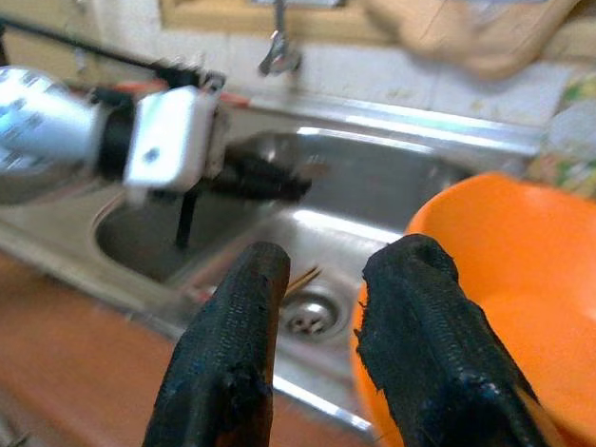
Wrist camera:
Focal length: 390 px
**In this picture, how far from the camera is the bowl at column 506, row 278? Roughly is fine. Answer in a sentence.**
In this image, the depth of the bowl at column 506, row 278 is roughly 25 cm.

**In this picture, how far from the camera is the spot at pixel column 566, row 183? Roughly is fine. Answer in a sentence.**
In this image, the depth of the spot at pixel column 566, row 183 is roughly 41 cm.

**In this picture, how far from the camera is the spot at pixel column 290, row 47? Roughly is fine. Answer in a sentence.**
In this image, the depth of the spot at pixel column 290, row 47 is roughly 61 cm.

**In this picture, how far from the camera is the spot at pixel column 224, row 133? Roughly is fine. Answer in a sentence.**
In this image, the depth of the spot at pixel column 224, row 133 is roughly 21 cm.

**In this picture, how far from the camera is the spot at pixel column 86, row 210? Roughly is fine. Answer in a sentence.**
In this image, the depth of the spot at pixel column 86, row 210 is roughly 36 cm.

